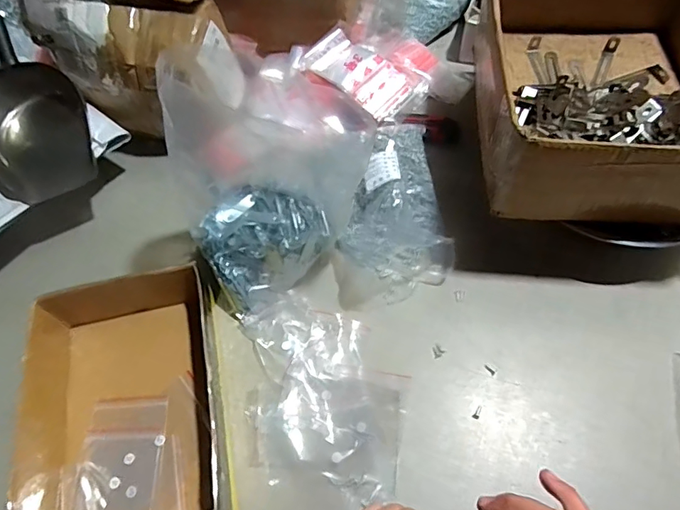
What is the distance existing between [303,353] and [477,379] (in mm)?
186

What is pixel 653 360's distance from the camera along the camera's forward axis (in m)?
0.517

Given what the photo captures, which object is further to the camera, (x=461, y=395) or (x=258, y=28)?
(x=258, y=28)

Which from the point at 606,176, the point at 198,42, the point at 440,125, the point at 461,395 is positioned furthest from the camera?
the point at 440,125

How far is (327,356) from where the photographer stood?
52.5 cm

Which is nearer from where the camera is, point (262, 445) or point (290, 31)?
point (262, 445)

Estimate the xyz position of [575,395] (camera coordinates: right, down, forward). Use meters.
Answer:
(0.243, 0.145, 0.507)

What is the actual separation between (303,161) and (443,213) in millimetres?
205

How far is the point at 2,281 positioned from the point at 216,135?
322mm

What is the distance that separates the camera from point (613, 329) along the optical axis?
539 millimetres

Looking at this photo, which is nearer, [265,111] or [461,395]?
[461,395]

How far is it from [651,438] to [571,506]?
18.8 cm

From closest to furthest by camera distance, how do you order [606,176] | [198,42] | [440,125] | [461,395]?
[606,176] < [461,395] < [198,42] < [440,125]

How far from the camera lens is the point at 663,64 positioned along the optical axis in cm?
60.2

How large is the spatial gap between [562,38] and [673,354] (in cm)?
41.4

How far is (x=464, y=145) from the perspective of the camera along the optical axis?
67.0cm

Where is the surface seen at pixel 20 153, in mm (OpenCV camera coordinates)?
(-408, -131, 629)

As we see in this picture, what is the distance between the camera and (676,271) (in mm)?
575

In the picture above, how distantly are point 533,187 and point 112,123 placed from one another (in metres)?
0.516

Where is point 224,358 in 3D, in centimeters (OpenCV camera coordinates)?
(-12.8, 11.4, 54.2)

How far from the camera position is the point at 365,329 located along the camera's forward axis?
0.547m

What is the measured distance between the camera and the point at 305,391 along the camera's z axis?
1.669 ft

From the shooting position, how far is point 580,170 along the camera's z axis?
0.448 meters
